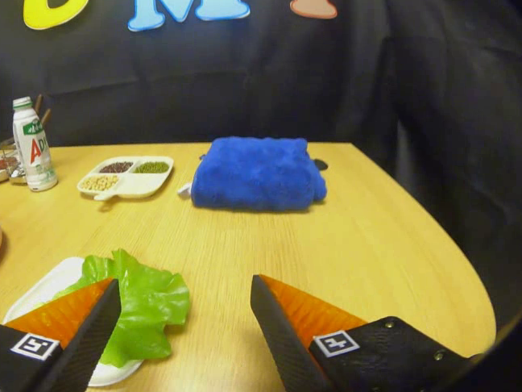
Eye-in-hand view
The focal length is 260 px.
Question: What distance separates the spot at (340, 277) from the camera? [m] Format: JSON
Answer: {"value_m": 0.256}

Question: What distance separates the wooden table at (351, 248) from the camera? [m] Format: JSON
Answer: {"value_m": 0.300}

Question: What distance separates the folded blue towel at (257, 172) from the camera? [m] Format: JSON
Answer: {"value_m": 0.369}

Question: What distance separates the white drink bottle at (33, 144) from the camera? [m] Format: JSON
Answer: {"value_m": 0.338}

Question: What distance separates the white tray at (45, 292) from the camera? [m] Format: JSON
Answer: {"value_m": 0.180}

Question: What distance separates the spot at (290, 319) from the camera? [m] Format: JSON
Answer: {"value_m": 0.104}

